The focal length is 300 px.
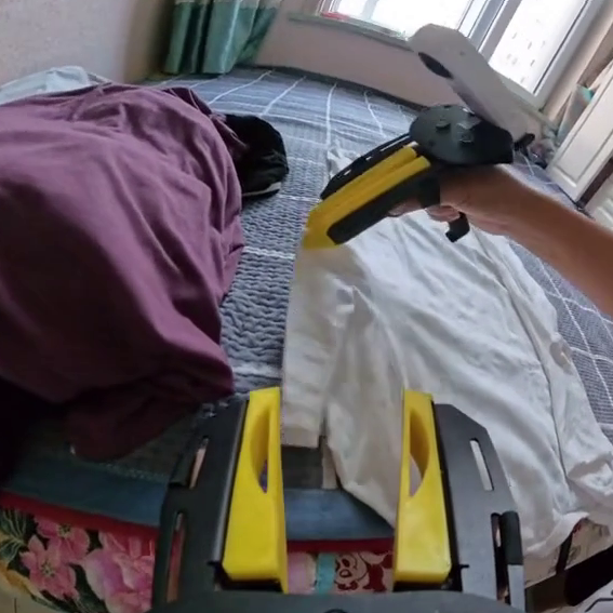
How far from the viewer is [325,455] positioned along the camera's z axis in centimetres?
23.0

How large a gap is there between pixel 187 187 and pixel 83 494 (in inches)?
11.39

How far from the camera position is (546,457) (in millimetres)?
260

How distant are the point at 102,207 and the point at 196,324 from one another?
0.117 meters

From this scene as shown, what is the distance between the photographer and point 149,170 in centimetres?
25.1

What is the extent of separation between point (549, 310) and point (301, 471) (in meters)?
0.566

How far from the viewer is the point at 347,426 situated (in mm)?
242

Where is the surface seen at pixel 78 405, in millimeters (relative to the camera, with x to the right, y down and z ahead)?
(-177, 62, 190)

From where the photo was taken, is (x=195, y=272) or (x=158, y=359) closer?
(x=158, y=359)

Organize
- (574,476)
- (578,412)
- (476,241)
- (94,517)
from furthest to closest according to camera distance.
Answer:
(476,241), (578,412), (574,476), (94,517)

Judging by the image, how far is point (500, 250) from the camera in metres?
0.626

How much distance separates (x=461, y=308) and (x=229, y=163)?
38.0cm

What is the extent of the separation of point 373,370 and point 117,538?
0.260 meters

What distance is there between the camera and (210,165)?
0.349 meters

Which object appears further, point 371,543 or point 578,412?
point 578,412

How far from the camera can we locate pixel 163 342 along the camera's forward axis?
193mm

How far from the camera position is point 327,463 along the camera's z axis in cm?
22.5

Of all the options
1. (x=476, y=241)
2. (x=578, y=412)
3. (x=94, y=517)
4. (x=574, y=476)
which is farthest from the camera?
(x=476, y=241)

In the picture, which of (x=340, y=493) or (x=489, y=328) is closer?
(x=340, y=493)

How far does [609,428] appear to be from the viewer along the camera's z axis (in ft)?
1.141

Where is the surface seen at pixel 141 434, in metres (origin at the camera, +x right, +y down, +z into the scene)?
(-0.133, 0.091, 0.207)

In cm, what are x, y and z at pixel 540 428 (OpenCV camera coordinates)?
(29.3, 13.6, 28.7)

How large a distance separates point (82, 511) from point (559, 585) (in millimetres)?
921
